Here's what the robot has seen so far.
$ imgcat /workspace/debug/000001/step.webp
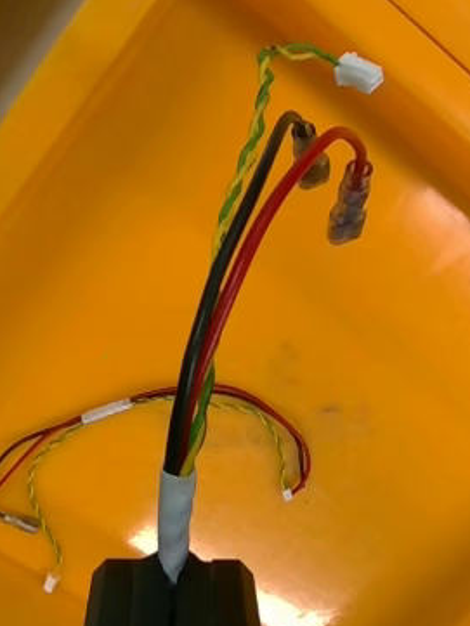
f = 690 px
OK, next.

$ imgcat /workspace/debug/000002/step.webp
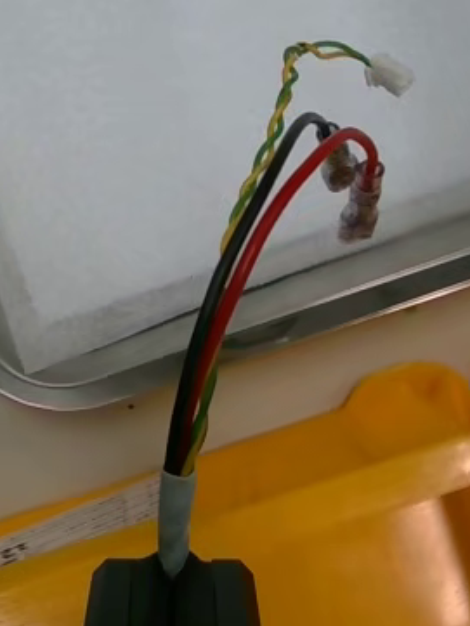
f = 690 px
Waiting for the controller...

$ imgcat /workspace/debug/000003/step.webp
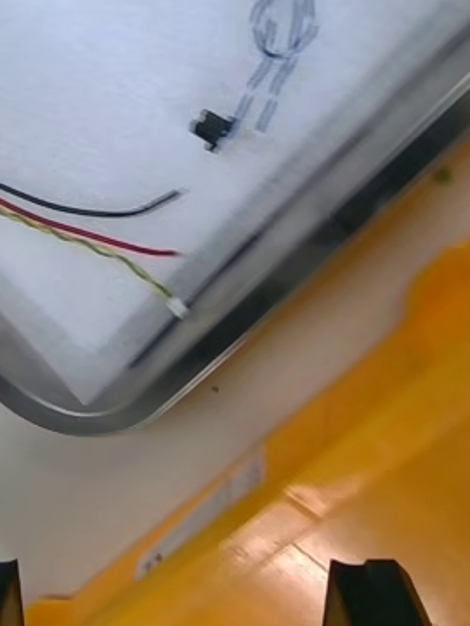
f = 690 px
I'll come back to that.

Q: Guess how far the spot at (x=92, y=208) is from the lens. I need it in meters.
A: 0.221m.
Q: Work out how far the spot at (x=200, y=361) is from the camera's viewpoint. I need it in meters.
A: 0.217m.
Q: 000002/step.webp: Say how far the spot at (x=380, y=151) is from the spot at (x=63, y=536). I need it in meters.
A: 0.165m.
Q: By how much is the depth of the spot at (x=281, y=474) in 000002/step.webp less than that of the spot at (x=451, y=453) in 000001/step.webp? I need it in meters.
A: 0.117m.
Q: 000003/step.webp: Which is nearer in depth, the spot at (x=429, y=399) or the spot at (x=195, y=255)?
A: The spot at (x=429, y=399).
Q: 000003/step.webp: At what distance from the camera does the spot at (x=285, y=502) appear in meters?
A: 0.192m.
